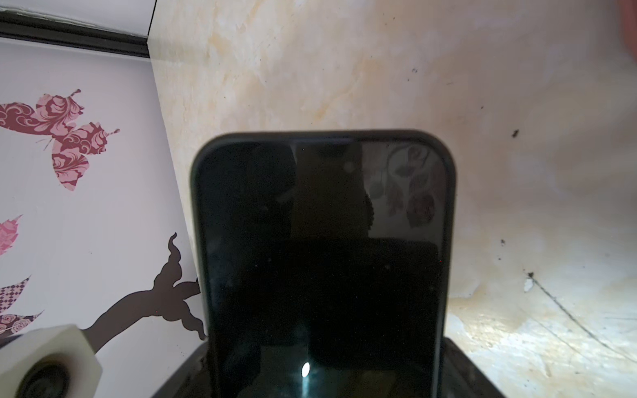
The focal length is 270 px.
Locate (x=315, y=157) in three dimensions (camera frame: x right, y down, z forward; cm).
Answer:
(-0.1, -1.0, 7.1)

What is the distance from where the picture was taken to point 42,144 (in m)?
0.52

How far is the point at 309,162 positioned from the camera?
0.07 m

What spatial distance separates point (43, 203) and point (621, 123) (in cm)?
73.1

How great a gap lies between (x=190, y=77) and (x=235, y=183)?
431 millimetres

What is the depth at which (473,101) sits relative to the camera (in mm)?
135

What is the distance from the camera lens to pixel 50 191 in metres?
0.52

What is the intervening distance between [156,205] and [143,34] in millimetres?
357

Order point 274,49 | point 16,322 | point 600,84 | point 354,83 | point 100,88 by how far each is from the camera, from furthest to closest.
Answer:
point 100,88
point 16,322
point 274,49
point 354,83
point 600,84

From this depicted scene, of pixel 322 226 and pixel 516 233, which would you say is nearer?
pixel 322 226

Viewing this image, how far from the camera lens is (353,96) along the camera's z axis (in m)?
0.19

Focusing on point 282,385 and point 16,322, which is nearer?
point 282,385

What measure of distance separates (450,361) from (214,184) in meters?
0.08

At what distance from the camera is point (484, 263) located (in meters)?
0.14

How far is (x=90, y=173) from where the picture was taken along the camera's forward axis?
0.55 m

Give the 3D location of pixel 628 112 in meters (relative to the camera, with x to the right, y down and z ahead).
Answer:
(0.114, -0.030, 0.098)

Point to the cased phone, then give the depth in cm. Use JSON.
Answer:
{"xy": [323, 262], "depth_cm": 7.6}

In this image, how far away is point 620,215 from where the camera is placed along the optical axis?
0.10m
